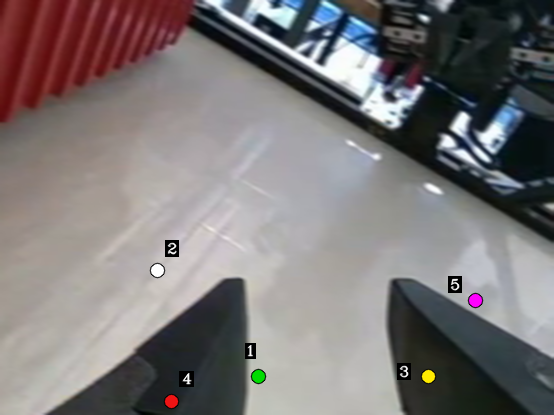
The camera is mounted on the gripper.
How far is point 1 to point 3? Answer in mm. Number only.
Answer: 252
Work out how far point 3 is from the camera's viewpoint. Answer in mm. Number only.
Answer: 85
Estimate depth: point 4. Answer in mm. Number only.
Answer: 62
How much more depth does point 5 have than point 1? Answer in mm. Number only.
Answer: 200
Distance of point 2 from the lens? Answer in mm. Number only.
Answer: 353
